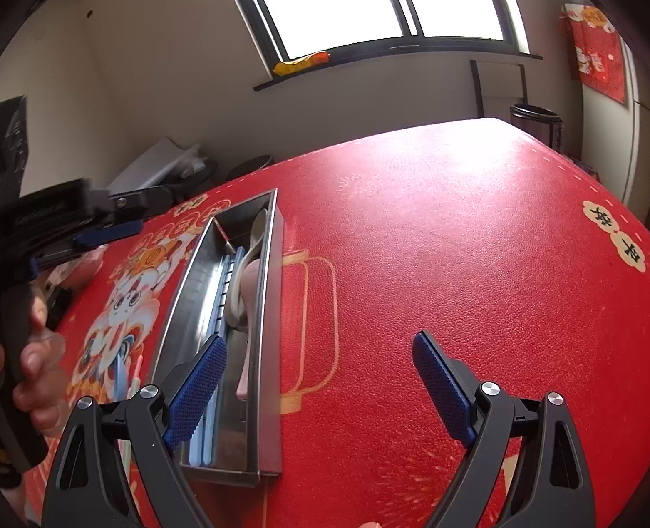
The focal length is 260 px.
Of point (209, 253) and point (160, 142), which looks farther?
point (160, 142)

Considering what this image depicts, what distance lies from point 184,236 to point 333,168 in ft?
0.88

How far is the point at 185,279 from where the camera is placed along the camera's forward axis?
21.3 centimetres

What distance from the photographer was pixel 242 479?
0.259 ft

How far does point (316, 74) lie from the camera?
35.78 inches

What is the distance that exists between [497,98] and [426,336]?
1461mm

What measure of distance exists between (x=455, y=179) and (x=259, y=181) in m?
0.34

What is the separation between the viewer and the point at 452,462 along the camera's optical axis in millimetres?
90

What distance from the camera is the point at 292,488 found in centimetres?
10.1

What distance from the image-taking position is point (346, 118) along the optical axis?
3.433ft

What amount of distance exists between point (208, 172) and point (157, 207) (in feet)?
3.34

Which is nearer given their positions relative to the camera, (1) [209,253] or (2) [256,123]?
(1) [209,253]

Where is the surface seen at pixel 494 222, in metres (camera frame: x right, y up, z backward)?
(0.159, 0.040, -0.201)

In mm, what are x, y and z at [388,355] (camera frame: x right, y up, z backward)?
(40, -57, -150)

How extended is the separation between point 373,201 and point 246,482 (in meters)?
0.28

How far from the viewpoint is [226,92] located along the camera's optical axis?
0.94 m

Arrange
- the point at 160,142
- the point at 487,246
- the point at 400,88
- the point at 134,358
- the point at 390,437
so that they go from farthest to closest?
the point at 160,142
the point at 400,88
the point at 134,358
the point at 487,246
the point at 390,437

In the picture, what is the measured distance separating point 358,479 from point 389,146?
1.440 ft

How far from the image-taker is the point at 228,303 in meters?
0.21

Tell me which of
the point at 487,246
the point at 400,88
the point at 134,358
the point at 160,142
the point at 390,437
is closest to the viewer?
the point at 390,437

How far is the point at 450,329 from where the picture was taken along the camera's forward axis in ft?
0.48

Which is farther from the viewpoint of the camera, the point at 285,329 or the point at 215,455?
the point at 285,329

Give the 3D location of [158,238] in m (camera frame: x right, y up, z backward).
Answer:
(-0.337, 0.055, -0.443)
